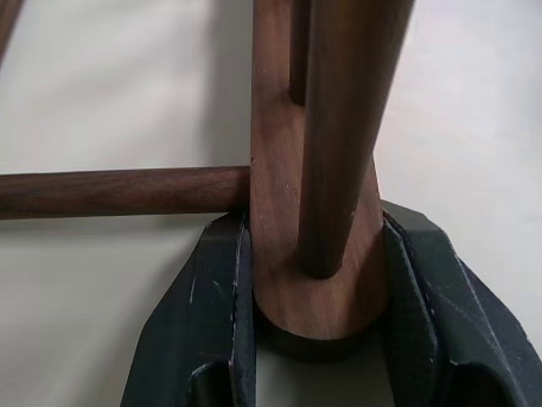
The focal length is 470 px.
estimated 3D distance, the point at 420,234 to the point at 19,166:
10.0 cm.
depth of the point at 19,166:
11.9 cm.
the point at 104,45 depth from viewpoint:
13.9 cm.
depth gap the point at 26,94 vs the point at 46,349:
3.9 cm.
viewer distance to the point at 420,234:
7.7 cm.
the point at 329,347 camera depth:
8.0 cm.
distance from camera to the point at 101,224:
10.4 cm.
